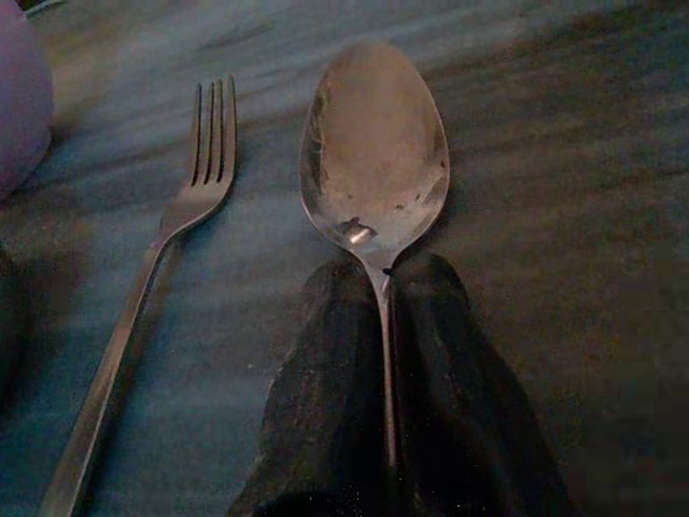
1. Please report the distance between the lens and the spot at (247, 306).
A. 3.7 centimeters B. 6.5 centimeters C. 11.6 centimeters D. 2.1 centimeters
C
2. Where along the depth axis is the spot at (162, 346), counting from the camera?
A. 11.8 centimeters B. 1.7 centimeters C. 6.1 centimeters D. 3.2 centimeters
A
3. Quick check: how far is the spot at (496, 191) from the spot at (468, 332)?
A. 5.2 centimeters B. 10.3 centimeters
A
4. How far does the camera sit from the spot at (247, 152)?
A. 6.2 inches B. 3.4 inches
A
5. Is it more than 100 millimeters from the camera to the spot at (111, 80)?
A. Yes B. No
A
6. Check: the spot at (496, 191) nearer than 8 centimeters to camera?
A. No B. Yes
A
